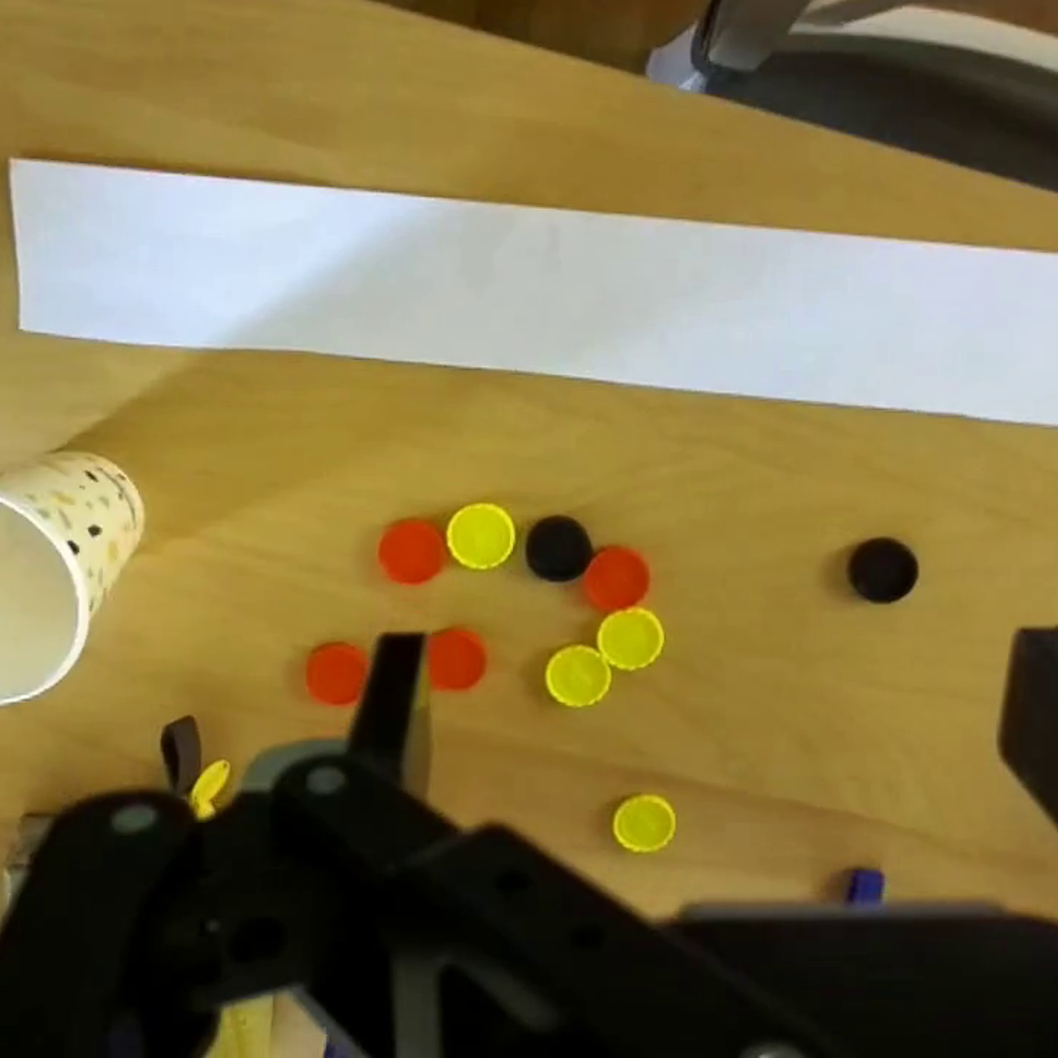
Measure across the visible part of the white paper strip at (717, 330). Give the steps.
Physical span: about 7.2 cm
Opposite edges: (712, 392), (727, 227)
Apparent span = sqrt((727 - 712)^2 + (392 - 227)^2) = 166 px
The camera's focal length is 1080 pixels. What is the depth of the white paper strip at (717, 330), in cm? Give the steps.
Distance from the camera = focal length * physical span / apparent span = 1080 * 7.2 / 166 = 46.8 cm
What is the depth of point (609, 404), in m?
0.494
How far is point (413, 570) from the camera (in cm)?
51.7
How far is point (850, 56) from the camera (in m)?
0.677
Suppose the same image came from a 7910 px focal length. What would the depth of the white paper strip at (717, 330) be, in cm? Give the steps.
Distance from the camera = focal length * physical span / apparent span = 7910 * 7.2 / 166 = 343.1 cm
